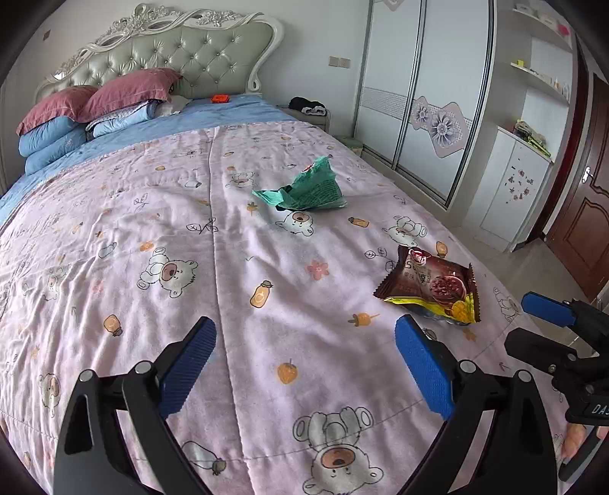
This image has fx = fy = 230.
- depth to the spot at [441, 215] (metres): 1.26
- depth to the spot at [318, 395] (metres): 0.12
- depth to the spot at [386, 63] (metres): 1.27
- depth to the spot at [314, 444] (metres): 0.10
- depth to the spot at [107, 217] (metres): 0.23
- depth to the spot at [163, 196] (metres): 0.26
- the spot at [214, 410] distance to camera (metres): 0.10
